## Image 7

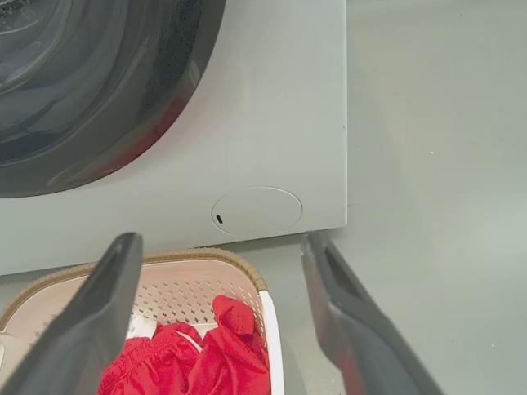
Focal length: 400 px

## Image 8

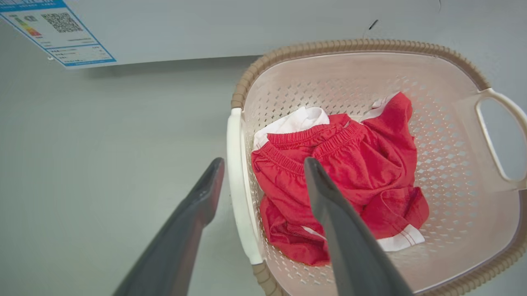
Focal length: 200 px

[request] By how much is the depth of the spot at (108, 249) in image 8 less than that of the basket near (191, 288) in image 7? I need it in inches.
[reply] 7.3 inches
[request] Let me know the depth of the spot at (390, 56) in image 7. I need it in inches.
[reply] 31.0 inches
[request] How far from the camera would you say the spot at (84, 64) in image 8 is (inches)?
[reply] 10.7 inches
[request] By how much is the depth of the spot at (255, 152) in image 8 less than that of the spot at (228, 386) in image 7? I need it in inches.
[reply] 6.3 inches
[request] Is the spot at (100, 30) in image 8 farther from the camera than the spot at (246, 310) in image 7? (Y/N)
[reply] N
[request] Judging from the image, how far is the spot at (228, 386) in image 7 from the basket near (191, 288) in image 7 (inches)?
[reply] 4.4 inches
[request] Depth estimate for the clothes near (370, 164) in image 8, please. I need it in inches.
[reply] 10.1 inches
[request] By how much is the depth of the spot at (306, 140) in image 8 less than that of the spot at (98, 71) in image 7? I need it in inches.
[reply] 1.9 inches
